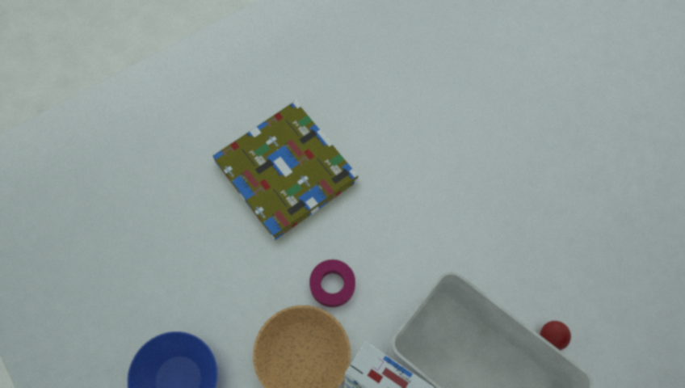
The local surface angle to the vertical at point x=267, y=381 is 25 degrees.
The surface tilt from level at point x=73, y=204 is 0 degrees.
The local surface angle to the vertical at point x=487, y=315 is 0 degrees.
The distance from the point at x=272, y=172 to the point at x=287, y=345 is 24 centimetres.
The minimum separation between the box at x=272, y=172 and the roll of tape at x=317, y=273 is 7 centimetres.
